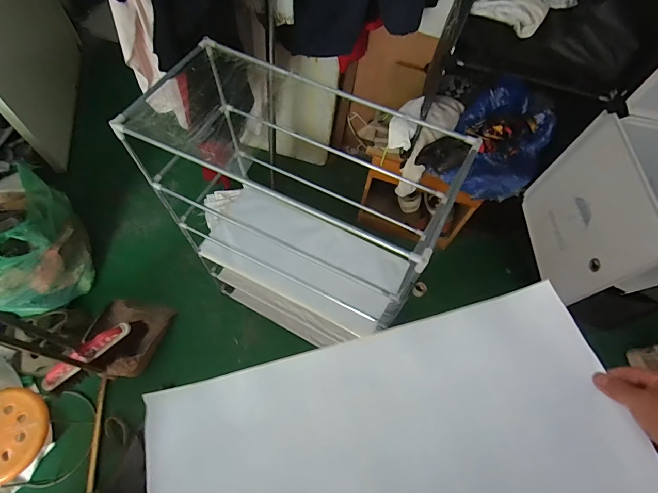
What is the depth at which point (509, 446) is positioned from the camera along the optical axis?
483 mm

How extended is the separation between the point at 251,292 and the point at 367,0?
975 mm

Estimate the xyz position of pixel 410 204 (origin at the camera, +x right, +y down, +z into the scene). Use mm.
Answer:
(310, -159, 1427)

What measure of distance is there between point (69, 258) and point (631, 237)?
5.435ft

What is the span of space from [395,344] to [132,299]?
1275 mm

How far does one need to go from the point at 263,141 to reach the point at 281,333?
787 millimetres

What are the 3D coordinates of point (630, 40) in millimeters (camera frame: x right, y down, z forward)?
(597, -407, 747)

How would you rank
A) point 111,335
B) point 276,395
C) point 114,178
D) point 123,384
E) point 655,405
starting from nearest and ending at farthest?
point 655,405
point 276,395
point 111,335
point 123,384
point 114,178

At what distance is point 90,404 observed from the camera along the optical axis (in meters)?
1.244

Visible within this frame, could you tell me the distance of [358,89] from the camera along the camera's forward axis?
150.5 centimetres

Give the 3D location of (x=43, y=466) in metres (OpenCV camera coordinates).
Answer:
(-0.922, 0.712, 1.170)

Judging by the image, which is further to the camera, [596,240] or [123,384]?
[123,384]

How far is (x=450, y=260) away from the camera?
1587mm

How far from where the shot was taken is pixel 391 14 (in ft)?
3.563

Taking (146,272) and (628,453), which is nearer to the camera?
(628,453)

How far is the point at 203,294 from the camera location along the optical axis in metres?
1.630

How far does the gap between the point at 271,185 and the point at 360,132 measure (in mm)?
560

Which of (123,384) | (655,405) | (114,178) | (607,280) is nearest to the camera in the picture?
(655,405)

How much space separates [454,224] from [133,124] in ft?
3.936

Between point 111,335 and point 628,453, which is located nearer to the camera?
point 628,453

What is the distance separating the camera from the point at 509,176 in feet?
3.560

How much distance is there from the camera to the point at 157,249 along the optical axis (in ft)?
5.199

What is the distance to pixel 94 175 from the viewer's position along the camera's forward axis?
1978 millimetres
